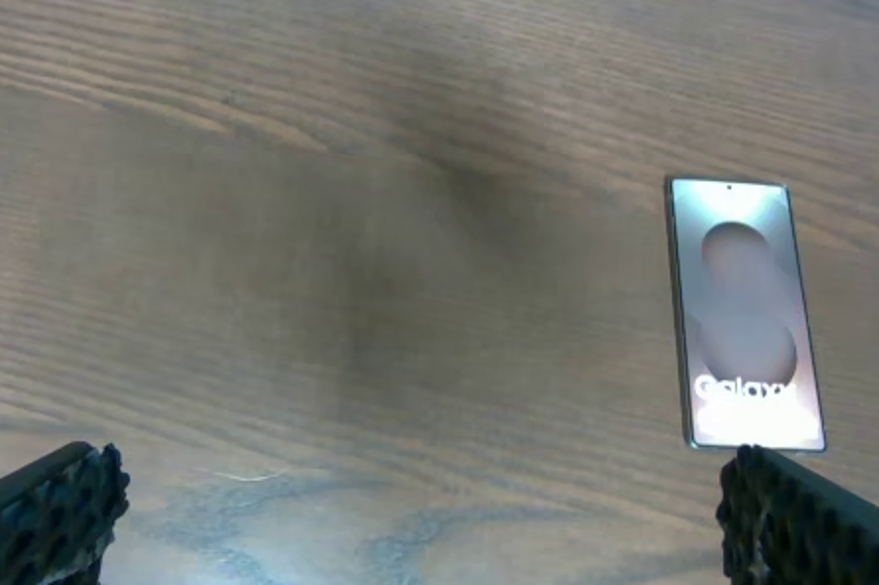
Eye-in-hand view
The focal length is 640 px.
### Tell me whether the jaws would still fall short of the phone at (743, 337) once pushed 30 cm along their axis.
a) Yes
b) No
b

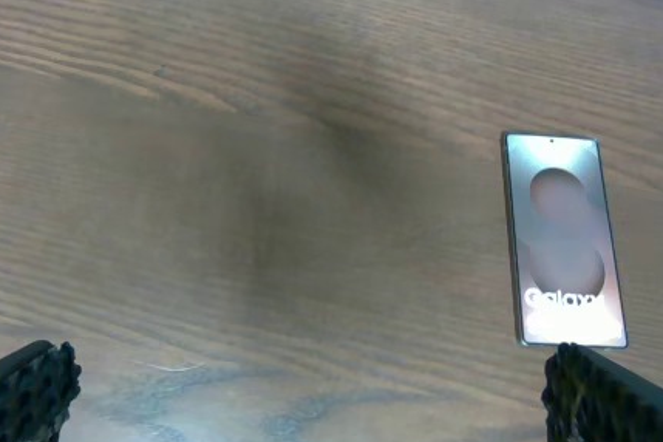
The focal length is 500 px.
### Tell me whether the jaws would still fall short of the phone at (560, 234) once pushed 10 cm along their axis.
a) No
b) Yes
b

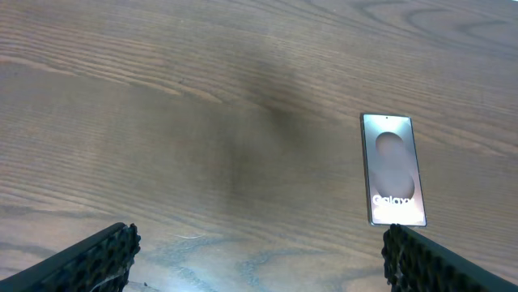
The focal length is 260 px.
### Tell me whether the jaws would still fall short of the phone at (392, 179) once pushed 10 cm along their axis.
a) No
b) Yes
b

